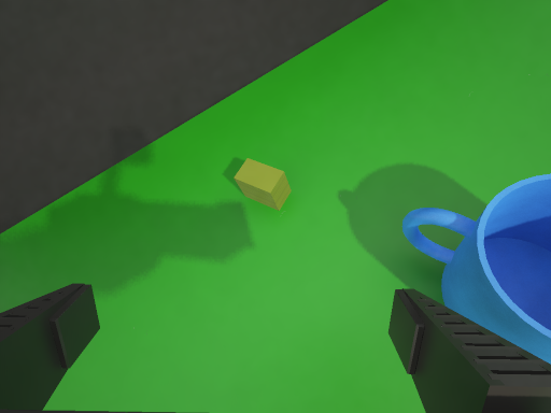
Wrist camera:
<question>Please estimate how far the block near <263, 183> lies from the mug near <508, 259>. Give it in m. Round it. Return JSON.</question>
<answer>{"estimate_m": 0.19}</answer>
<question>Distance between pixel <409, 125> and pixel <285, 242> please
Give it in m. Round it. Return JSON.</question>
<answer>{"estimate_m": 0.16}</answer>
<question>Would the block near <263, 183> be more than 0.1 meters from the camera in this shot? Return JSON.</question>
<answer>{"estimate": true}</answer>
<question>How far away does the mug near <508, 259> sit from the point where this was shot, in m? Round it. Return JSON.</question>
<answer>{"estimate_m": 0.23}</answer>
<question>How much farther from the viewer is pixel <409, 125> than pixel <200, 351>, in m? Round it. Return JSON.</question>
<answer>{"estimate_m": 0.05}</answer>
<question>How much distance separates the camera from pixel <437, 15>, in m? Round it. Return JSON.</question>
<answer>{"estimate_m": 0.37}</answer>
<question>Find the real distance, not the image one, between pixel <88, 361> and pixel <437, 15>. Give it in m. Round it. Return JSON.</question>
<answer>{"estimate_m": 0.50}</answer>
